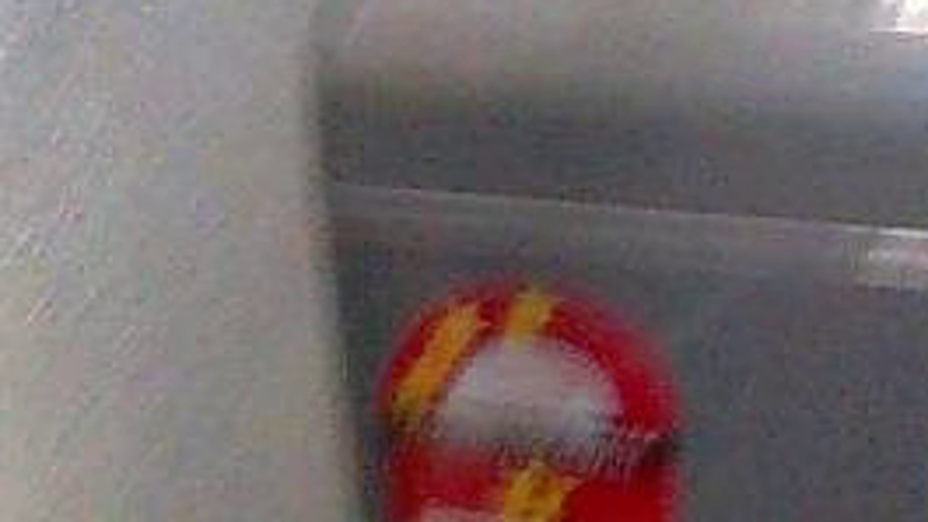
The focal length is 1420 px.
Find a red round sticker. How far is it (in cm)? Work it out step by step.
Position in the image: (527, 411)
Edge pixels: (386, 479), (677, 479)
Apparent size = 677 − 386 = 291 px
Real size ≈ 7.9 cm
Distance = focal length × real size ÷ apparent size = 1420 × 7.9 ÷ 291 = 38.5 cm
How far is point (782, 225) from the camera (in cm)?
32.2
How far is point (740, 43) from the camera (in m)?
0.310
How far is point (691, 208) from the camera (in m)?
0.324
